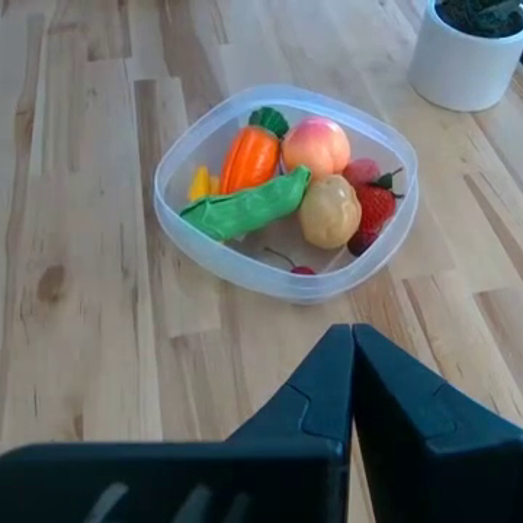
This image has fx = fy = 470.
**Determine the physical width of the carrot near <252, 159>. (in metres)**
About 0.036 metres across.

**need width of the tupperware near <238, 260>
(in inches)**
About 7.7 inches across.

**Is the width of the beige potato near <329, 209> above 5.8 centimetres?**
Nope

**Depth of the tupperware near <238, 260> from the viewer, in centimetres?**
Around 32.3 centimetres.

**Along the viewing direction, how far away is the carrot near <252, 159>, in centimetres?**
It's about 35.2 centimetres away.

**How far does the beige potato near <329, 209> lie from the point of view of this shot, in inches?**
13.3 inches from the camera.

